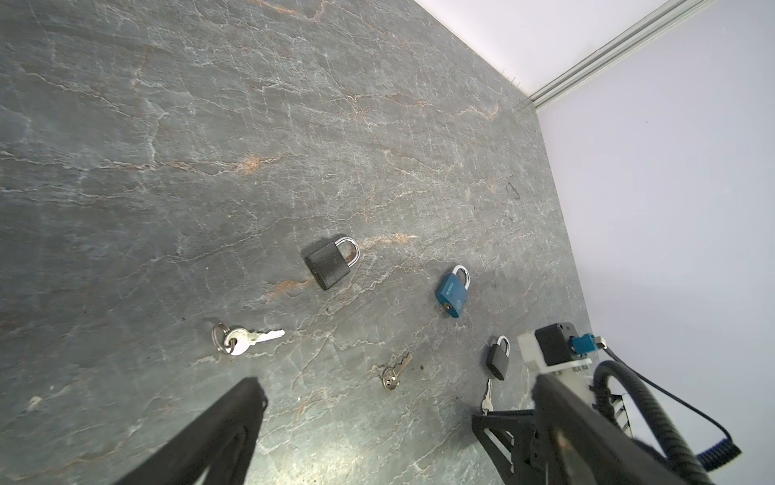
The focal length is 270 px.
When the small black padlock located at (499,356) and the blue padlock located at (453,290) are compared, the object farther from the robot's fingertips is the small black padlock.
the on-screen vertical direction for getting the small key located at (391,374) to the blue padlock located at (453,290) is up
